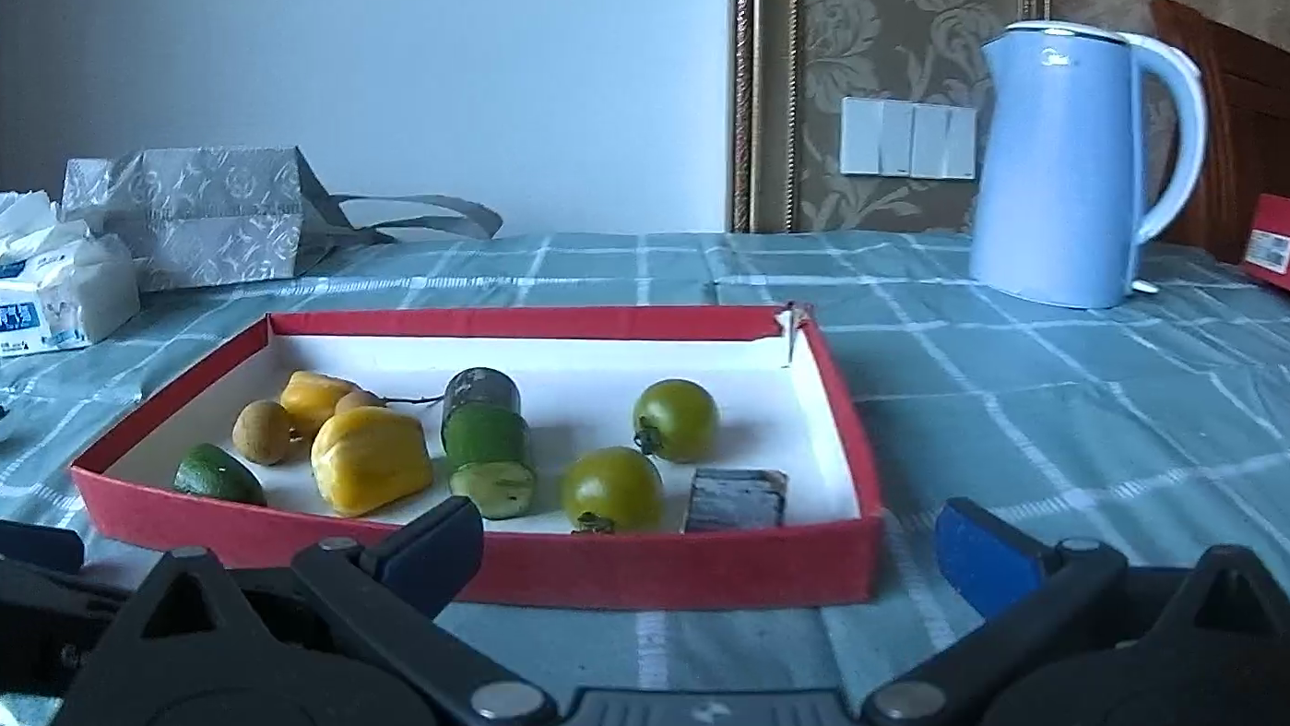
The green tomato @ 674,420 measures 3.4 centimetres across.
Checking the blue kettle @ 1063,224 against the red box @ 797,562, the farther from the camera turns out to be the blue kettle.
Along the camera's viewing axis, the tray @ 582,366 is 36.0 centimetres out.
